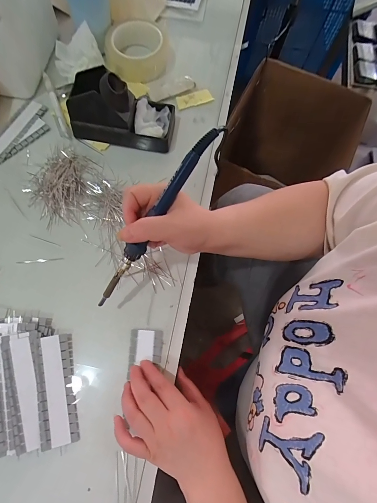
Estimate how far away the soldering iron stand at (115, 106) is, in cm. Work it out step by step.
Edges: (66, 100), (175, 120)
Physical span ≈ 16.3 cm
Span in pixels = √((175 − 66)² + (120 − 100)²) = 111 px
Focal length ≈ 260 px
Distance from the camera = focal length × physical span / span in pixels = 260 × 16.3 / 111 = 38.2 cm
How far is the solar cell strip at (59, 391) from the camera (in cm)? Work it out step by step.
Edges: (55, 334), (64, 445)
Physical span ≈ 13.5 cm
Span in pixels = √((64 − 55)² + (445 − 334)²) = 111 px
Distance from the camera = focal length × physical span / span in pixels = 260 × 13.5 / 111 = 31.6 cm
